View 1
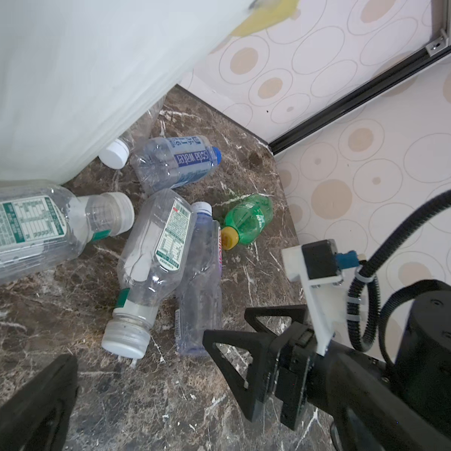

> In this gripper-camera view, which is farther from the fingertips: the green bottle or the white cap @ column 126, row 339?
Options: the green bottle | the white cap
the green bottle
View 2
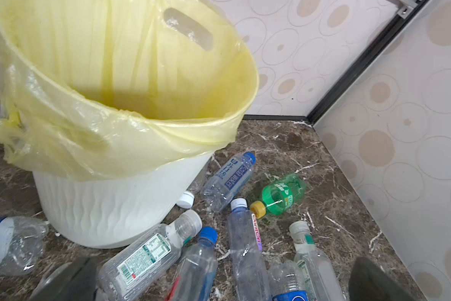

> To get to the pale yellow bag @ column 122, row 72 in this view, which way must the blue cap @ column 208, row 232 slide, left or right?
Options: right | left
left
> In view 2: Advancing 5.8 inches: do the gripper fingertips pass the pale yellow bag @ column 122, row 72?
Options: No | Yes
No
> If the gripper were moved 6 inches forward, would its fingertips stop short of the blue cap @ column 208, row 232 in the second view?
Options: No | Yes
Yes
